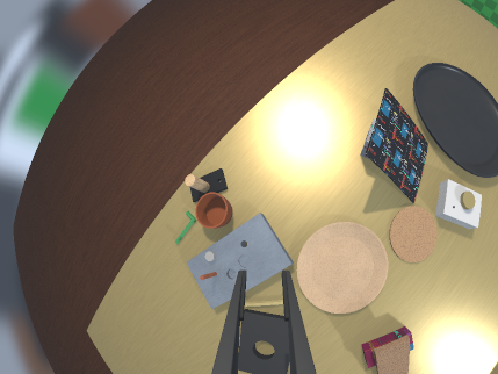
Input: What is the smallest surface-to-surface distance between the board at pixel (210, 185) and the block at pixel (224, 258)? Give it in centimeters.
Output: 7.3
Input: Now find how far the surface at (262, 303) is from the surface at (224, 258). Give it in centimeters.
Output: 9.5
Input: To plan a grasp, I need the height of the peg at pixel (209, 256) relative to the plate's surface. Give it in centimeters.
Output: 0.9
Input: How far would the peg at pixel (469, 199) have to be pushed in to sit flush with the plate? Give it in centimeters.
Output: 0.9
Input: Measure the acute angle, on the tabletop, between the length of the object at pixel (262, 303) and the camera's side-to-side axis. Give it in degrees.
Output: 7
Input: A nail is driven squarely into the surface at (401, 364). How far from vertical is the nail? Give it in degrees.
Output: 22
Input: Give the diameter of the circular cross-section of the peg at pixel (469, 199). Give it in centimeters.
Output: 3.0
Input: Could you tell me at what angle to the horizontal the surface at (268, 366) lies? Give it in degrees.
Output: 0
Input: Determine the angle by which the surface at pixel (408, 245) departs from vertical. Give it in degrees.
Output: 90
